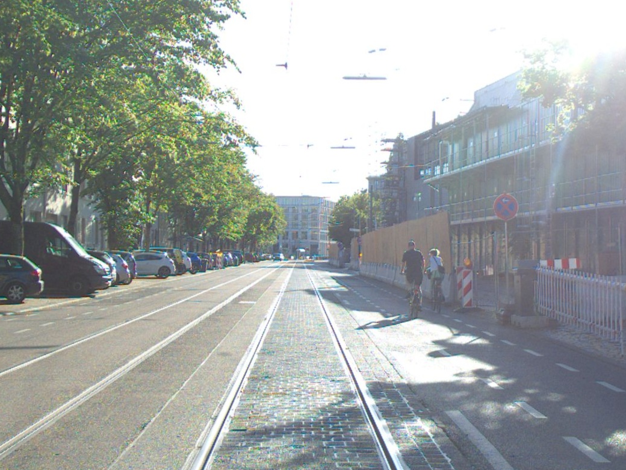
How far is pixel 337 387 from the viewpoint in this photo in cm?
1127

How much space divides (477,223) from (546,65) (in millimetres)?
29731

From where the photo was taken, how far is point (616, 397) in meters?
10.9

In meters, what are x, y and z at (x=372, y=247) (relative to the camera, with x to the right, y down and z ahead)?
(4.09, 0.83, 66.50)

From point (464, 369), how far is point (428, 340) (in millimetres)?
4762

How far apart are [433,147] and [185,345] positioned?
47961mm

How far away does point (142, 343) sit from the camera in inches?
659

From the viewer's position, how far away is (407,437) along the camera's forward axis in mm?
8258

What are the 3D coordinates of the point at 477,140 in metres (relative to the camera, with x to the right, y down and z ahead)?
(9.56, -5.29, 56.23)

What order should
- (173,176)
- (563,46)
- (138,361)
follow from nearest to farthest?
1. (138,361)
2. (563,46)
3. (173,176)

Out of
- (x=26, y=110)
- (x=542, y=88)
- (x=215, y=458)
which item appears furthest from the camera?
(x=26, y=110)

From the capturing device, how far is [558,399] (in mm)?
10593

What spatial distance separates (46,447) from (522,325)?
14999mm

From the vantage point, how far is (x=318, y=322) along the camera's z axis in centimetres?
2188

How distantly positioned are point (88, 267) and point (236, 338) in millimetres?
20556

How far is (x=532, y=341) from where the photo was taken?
17844 mm

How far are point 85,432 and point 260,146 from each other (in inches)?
1320

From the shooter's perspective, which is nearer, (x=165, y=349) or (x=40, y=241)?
(x=165, y=349)

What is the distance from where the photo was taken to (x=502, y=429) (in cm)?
864

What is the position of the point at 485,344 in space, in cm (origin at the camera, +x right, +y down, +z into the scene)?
(307, 185, 1711)

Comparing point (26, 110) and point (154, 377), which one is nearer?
point (154, 377)

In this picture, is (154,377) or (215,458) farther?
(154,377)

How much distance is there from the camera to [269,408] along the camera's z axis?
986 cm
